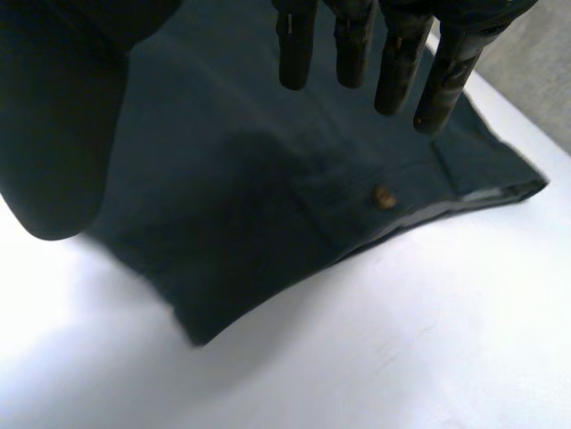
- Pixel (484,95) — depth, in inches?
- It's roughly 22.0 inches from the lens.
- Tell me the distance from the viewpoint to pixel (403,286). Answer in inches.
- I'd say 9.0 inches.
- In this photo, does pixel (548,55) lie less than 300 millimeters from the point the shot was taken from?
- no
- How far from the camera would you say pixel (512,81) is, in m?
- The camera is 0.585 meters from pixel (512,81).
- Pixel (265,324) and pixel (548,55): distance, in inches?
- Roughly 24.9 inches in a straight line.
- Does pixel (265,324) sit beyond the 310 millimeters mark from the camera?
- no
